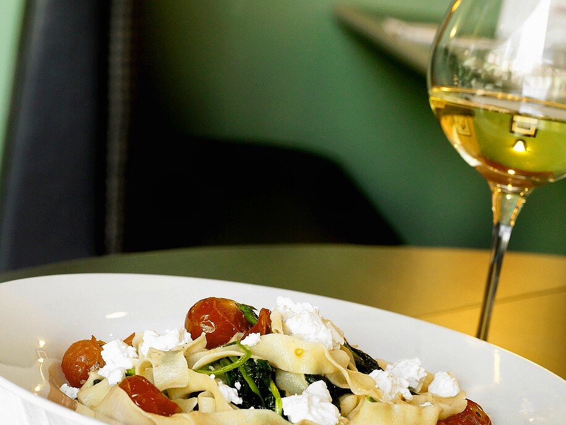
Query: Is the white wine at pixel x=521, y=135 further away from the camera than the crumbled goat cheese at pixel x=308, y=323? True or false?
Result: True
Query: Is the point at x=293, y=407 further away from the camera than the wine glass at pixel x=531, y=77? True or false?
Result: False
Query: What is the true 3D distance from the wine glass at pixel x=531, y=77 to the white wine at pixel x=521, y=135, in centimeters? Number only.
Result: 2.9
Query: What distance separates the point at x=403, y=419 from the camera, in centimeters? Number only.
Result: 51.6
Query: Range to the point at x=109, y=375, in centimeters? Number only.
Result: 52.3
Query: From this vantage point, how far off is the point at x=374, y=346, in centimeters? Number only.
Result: 63.4
